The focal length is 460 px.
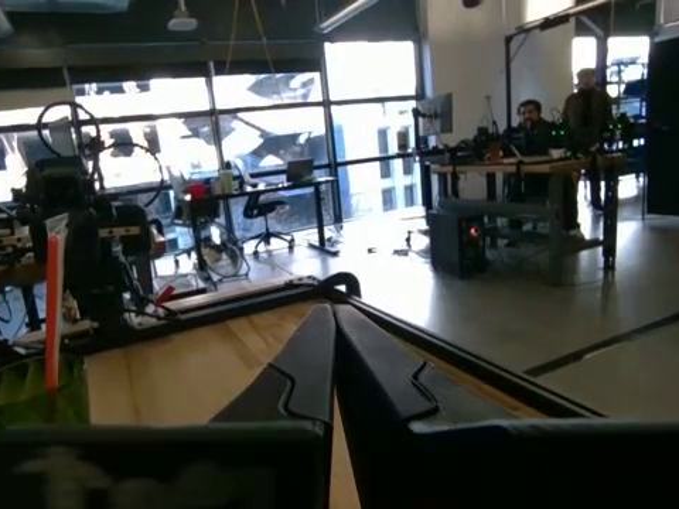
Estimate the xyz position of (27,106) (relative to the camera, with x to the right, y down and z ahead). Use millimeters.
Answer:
(-2783, -1322, 3840)

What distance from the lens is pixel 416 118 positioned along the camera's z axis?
4.459 m

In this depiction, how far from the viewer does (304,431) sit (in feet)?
0.116

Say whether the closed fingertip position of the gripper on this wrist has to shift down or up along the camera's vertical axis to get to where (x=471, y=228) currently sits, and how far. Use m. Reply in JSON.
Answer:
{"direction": "up", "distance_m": 0.219}

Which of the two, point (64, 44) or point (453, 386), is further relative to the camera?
point (64, 44)

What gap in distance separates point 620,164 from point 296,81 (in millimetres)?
3038

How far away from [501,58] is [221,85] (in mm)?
2914

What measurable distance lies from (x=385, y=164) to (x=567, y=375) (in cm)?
347.7

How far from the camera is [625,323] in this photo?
8.509ft

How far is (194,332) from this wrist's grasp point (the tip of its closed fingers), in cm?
66.3

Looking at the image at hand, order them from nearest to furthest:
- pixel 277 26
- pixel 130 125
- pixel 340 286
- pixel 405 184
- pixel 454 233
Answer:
pixel 340 286 < pixel 454 233 < pixel 130 125 < pixel 277 26 < pixel 405 184

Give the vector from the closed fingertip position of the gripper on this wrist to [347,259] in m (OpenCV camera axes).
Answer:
(0.062, 0.027, 4.270)

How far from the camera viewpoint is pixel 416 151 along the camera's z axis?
4472mm

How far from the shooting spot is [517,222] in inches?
150.96

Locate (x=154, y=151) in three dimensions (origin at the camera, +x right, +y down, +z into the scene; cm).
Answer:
(-170.6, -94.8, 410.9)

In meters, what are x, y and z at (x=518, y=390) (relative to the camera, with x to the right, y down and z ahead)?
(0.177, 0.136, 0.477)

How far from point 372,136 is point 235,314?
15.196 ft

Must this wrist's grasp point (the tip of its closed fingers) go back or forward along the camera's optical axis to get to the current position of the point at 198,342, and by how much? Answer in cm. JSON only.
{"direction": "forward", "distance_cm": 57.2}

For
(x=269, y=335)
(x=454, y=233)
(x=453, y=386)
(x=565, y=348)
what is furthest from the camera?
(x=454, y=233)

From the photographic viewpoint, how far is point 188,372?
1.934 ft

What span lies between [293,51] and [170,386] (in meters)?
4.753

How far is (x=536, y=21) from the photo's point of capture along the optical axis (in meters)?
4.480

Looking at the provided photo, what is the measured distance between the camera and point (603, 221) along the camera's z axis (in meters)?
3.528

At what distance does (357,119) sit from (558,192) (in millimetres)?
2463

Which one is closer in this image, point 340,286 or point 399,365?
point 399,365

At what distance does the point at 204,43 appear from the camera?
14.303ft

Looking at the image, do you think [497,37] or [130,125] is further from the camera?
[497,37]
